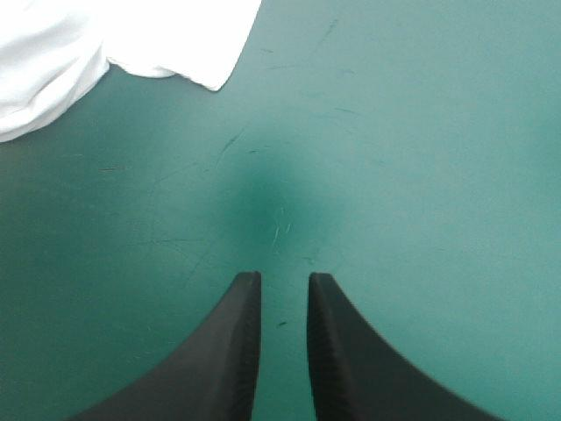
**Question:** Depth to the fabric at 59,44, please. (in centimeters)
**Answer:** About 22.1 cm.

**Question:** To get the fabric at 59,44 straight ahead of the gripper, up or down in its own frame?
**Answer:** Up.

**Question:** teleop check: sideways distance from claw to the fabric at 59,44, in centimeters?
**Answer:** Left by 11.3 cm.

